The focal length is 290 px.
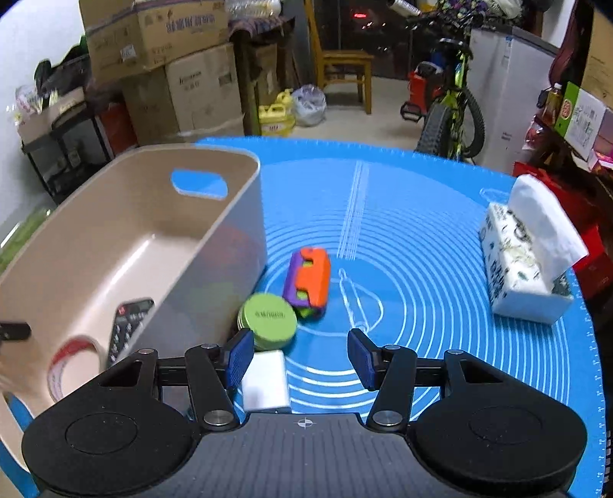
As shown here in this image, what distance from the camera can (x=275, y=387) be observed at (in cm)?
19.2

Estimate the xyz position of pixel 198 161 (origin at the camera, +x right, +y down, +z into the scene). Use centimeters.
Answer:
(-10.7, -11.0, 26.0)

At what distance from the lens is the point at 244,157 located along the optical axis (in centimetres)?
23.2

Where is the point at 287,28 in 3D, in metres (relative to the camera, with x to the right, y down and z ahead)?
(-0.101, -1.379, 1.205)

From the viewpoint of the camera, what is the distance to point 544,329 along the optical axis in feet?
0.739

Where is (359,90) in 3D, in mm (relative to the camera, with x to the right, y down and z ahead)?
(418, -1369, 1860)

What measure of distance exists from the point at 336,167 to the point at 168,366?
401 mm

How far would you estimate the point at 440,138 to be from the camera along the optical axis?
0.521 meters

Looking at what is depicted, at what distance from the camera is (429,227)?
1.085 ft

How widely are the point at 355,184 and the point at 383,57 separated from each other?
2.884m

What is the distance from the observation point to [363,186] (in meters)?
0.389

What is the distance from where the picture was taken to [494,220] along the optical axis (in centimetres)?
27.0

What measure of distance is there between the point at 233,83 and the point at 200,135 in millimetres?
293

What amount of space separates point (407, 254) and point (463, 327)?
10.2 centimetres

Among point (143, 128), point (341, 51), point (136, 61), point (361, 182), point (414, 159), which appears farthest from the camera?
point (341, 51)

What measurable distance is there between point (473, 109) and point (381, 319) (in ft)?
4.129

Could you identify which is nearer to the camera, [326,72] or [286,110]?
[286,110]

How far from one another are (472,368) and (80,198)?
1.139 feet

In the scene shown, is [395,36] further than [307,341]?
Yes

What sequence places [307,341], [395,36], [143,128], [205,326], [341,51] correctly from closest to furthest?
1. [205,326]
2. [307,341]
3. [143,128]
4. [341,51]
5. [395,36]

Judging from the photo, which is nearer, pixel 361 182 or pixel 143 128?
pixel 361 182

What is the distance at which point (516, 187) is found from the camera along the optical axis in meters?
0.249

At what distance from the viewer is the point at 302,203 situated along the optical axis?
36.9 centimetres
